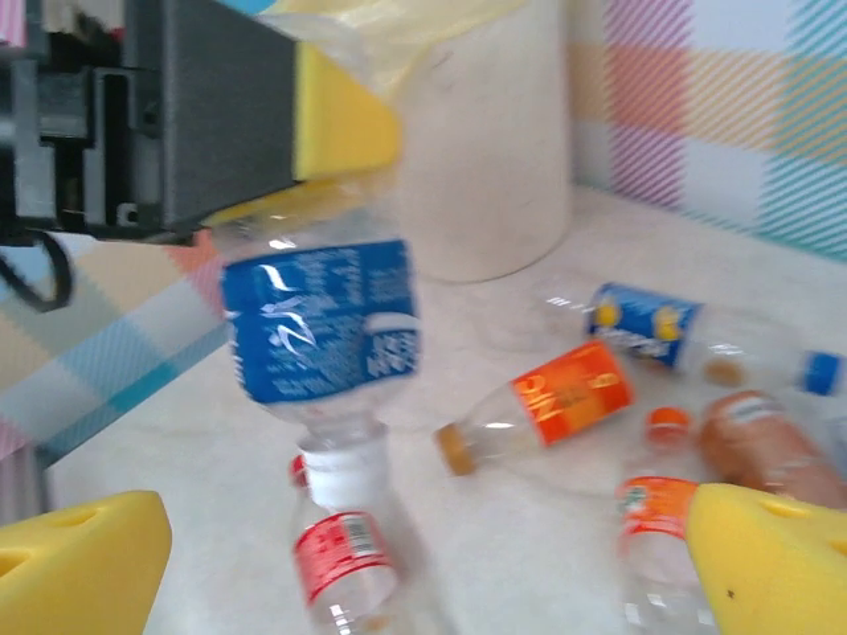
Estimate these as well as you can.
How much is the width of the orange-label bottle at <577, 389>?
A) 0.148 meters
B) 0.074 meters
B

How much is the width of the orange-capped bottle at <548, 404>?
A) 0.055 meters
B) 0.035 meters
A

Please tell me how long the orange-capped bottle at <548, 404> is.
A) 0.057 meters
B) 0.092 meters
C) 0.148 meters
D) 0.237 meters
C

What is the direct line distance between the orange-capped bottle at <548, 404> and the orange-label bottle at <577, 389> in metres?
0.024 meters

